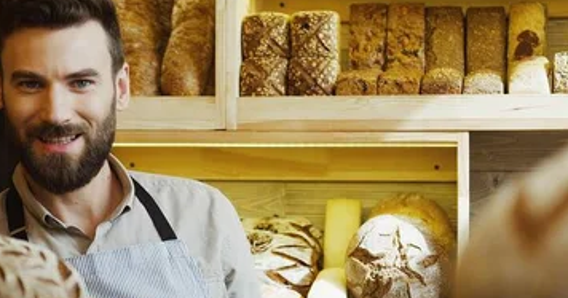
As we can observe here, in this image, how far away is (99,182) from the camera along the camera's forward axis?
2.01m

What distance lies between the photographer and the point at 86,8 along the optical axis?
1951mm

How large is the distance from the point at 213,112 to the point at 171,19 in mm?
337

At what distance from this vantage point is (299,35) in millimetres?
2587

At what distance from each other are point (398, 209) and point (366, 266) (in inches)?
10.3

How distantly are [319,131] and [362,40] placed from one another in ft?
0.96

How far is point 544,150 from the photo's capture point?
9.41ft

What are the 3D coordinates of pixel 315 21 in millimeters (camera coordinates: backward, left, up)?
(-2589, -78, 323)

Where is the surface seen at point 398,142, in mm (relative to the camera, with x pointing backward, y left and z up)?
(-2531, -281, 16)

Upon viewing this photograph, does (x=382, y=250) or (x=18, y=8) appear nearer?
(x=18, y=8)

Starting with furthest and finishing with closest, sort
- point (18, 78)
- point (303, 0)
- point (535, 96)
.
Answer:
point (303, 0), point (535, 96), point (18, 78)

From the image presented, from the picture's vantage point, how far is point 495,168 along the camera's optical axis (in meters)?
2.89

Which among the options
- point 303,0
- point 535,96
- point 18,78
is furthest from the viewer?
point 303,0

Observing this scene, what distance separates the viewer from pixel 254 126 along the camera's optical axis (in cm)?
257

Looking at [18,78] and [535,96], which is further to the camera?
[535,96]

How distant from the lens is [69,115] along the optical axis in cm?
188

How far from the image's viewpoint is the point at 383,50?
266 centimetres

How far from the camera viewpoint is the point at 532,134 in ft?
9.46

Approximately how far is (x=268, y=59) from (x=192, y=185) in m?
0.52

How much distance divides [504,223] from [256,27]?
2231mm

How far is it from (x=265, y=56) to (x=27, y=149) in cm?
87

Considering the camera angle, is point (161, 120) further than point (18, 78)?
Yes

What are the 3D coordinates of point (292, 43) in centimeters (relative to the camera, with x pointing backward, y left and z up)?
(-260, -2, 27)
